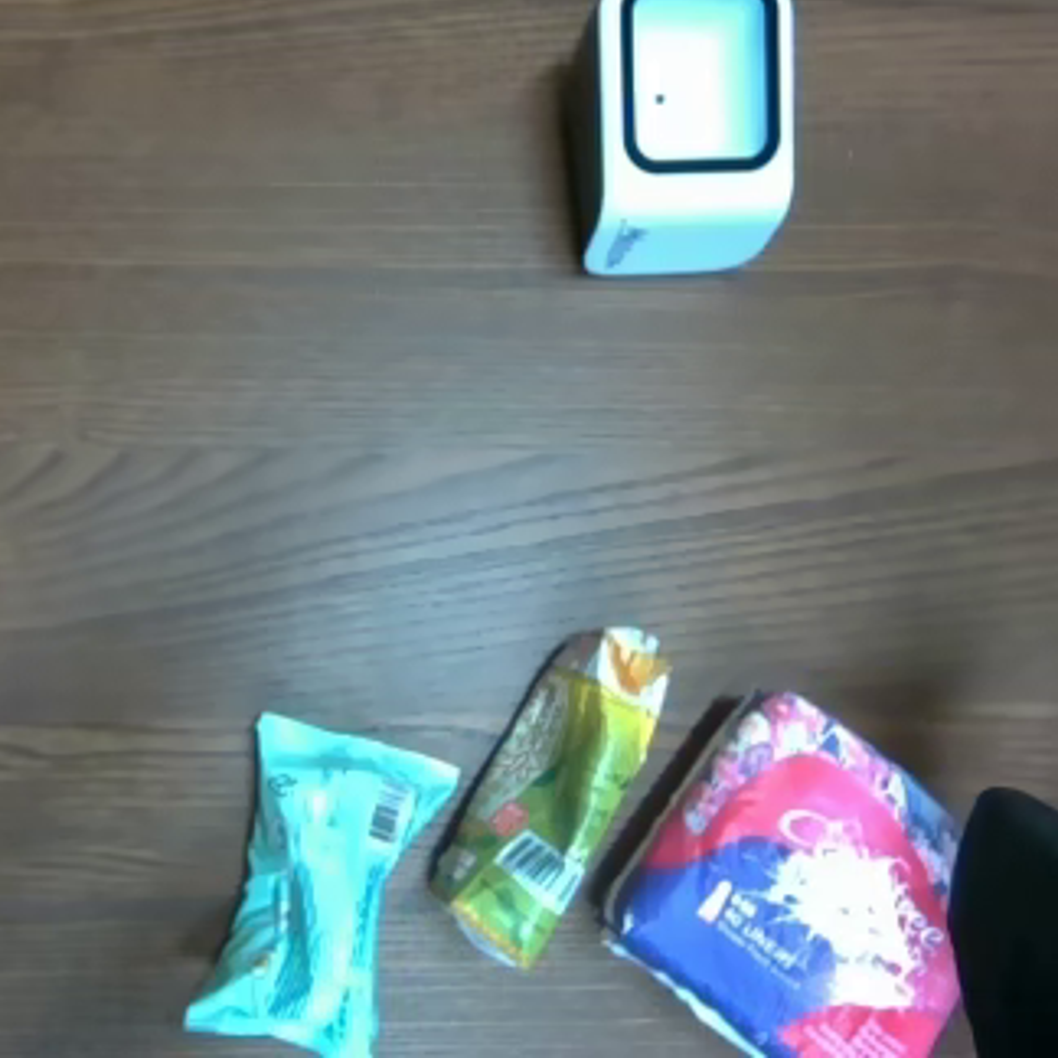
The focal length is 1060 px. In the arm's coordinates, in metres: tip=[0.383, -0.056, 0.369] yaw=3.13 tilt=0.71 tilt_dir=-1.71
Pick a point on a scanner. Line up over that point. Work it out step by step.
Scanner: at (693, 109)
Spot straight below the gripper: (276, 761)
Offset right in the picture ≈ 0.172 m
Offset up in the picture ≈ 0.281 m
Picture right, in the arm's axes = (cos(yaw), sin(yaw)) = (cos(3.13), sin(3.13)) = (-1.000, 0.012)
Picture up, in the arm's axes = (-sin(yaw), cos(yaw)) = (-0.012, -1.000)
Move = offset right * picture right + offset up * picture up = 0.172 * (-1.000, 0.012) + 0.281 * (-0.012, -1.000) = (-0.175, -0.279) m
Goal = tip + move = (0.383, -0.056) + (-0.175, -0.279) = (0.208, -0.335) m
Length of the move = sqrt((-0.175)^2 + (-0.279)^2) = 0.329 m
Lined up to begin with (within 0.02 m)? 0.329 >= 0.02, so no
